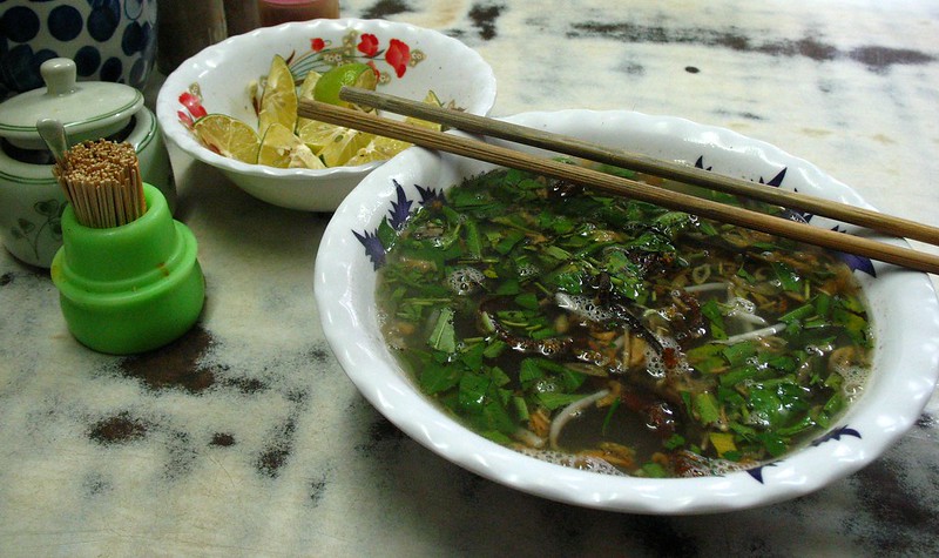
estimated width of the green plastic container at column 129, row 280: 4.8 centimetres
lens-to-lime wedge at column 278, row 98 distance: 42.8 centimetres
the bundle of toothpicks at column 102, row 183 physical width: 3.0 centimetres
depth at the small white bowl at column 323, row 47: 45.3 centimetres
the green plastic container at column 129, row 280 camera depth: 33.8 centimetres
